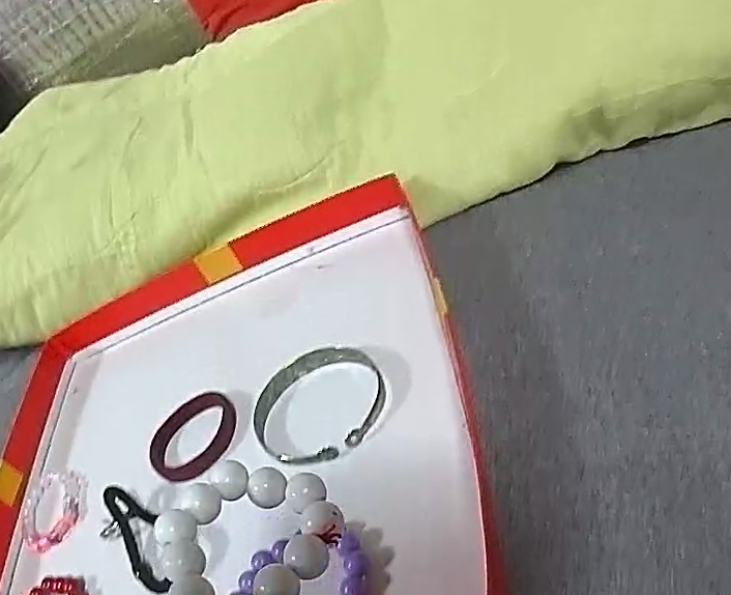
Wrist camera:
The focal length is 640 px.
farthest of pixel <543, 128> and pixel <173, 153>: Pixel <173, 153>
pixel <388, 245> z distance from camera: 36.4 cm
farthest of pixel <105, 327> and pixel <722, 223>: Pixel <105, 327>
pixel <244, 52> → pixel <105, 327> length: 31.8 cm
Distance (pixel <543, 128>, pixel <722, 223>): 11.3 cm
pixel <388, 245> → pixel <173, 153> length: 16.3 cm
relative depth pixel <244, 52> wrt pixel <677, 168>: 24.9 cm
